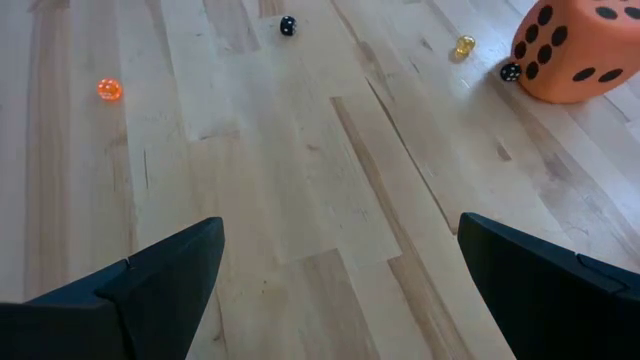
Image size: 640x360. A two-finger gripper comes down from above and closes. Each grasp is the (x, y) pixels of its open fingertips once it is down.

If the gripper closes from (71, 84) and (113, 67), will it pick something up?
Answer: No

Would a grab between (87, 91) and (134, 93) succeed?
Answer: Yes

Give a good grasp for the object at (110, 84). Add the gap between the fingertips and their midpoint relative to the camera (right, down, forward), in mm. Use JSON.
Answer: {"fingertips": [[89, 102], [131, 82]], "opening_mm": 38, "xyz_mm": [-185, -77, 288]}

